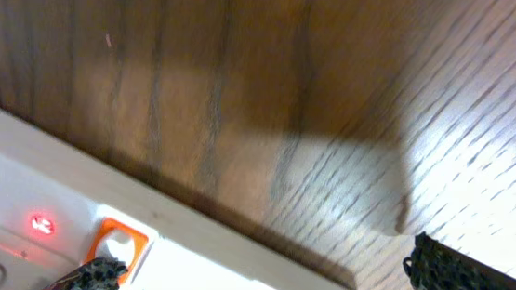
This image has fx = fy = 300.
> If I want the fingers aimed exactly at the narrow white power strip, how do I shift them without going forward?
The lateral and vertical move bringing the gripper in line with the narrow white power strip is 0.063 m left and 0.024 m up.
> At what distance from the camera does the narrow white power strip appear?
The narrow white power strip appears at a camera distance of 0.091 m.
